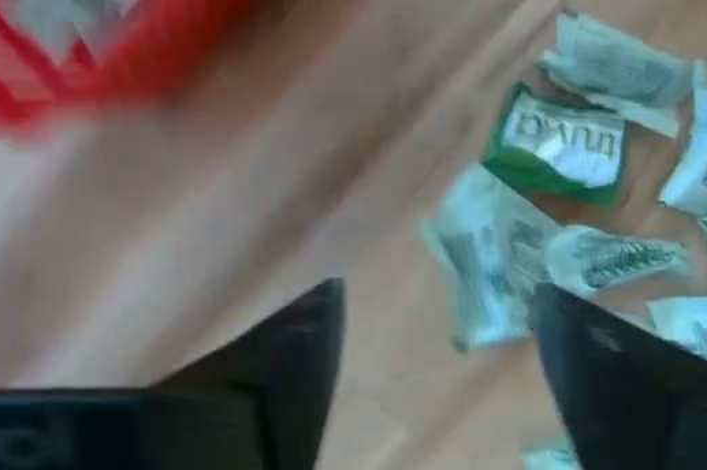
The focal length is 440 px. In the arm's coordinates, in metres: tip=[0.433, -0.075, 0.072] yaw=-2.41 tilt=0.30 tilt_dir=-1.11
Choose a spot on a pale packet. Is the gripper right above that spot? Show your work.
Pale packet: pixel (628, 75)
Spot straight below the gripper: (417, 266)
Offset right in the image ≈ 0.082 m
Offset up in the image ≈ 0.075 m
Image right, in the arm's axes = (cos(yaw), sin(yaw)) = (cos(-2.41), sin(-2.41)) = (-0.744, -0.668)
Image up, in the arm's axes = (-sin(yaw), cos(yaw)) = (0.668, -0.744)
Move = offset right × image right + offset up × image up = 0.082 × (-0.744, -0.668) + 0.075 × (0.668, -0.744) = (-0.011, -0.111) m
Goal = tip + move = (0.433, -0.075) + (-0.011, -0.111) = (0.422, -0.186) m
Distance to move = √((-0.011)² + (-0.111)²) = 0.112 m
Lined up (within 0.02 m)? 0.112 ≥ 0.02, so no
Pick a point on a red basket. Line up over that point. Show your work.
Red basket: pixel (23, 89)
Spot straight below the gripper: (417, 266)
Offset right in the image ≈ -0.116 m
Offset up in the image ≈ 0.059 m
Image right, in the arm's axes = (cos(yaw), sin(yaw)) = (cos(-2.41), sin(-2.41)) = (-0.744, -0.668)
Image up, in the arm's axes = (-sin(yaw), cos(yaw)) = (0.668, -0.744)
Move = offset right × image right + offset up × image up = -0.116 × (-0.744, -0.668) + 0.059 × (0.668, -0.744) = (0.126, 0.034) m
Goal = tip + move = (0.433, -0.075) + (0.126, 0.034) = (0.559, -0.041) m
Distance to move = √(0.126² + 0.034²) = 0.131 m
Lined up before moving (within 0.02 m)? 0.131 ≥ 0.02, so no
